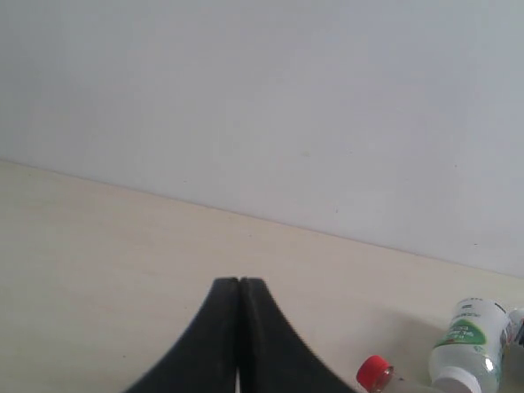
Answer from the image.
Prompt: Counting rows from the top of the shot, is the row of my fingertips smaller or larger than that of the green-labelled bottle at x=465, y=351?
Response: Smaller.

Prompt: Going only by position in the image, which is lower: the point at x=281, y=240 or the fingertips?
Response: The fingertips.

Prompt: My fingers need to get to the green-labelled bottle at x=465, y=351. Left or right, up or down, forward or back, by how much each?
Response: Right 215 millimeters, down 217 millimeters, forward 240 millimeters.

